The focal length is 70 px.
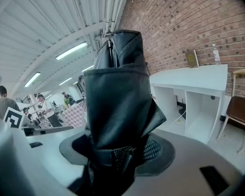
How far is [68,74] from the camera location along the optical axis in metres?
3.801

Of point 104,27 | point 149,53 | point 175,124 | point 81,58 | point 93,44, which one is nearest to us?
point 175,124

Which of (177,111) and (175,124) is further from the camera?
(177,111)

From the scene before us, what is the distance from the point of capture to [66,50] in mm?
1583

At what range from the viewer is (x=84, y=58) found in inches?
135.70

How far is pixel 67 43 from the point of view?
5.414ft

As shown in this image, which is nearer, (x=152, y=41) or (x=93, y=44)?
(x=152, y=41)

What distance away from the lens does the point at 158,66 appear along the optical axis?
1390 mm

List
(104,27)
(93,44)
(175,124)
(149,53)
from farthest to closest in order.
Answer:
(93,44) > (104,27) > (149,53) > (175,124)

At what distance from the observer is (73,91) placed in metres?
4.144

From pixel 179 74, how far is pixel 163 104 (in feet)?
1.881

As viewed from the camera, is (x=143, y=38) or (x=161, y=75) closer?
(x=161, y=75)

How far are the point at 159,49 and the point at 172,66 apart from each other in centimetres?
41.3

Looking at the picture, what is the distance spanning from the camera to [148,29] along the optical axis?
0.965m

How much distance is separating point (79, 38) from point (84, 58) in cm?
191.1

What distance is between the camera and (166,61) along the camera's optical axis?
1.117 meters

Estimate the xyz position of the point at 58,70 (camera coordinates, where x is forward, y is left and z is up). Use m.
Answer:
(2.949, 3.866, 1.593)

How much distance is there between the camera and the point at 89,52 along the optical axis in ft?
10.410

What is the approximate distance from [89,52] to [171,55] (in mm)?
3958

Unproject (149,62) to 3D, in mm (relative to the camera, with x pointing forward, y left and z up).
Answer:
(1567, -691, 872)

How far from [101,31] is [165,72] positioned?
281.2 centimetres

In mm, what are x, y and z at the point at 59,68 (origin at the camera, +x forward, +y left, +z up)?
(2857, 3655, 1677)

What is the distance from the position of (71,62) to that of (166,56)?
4.522m
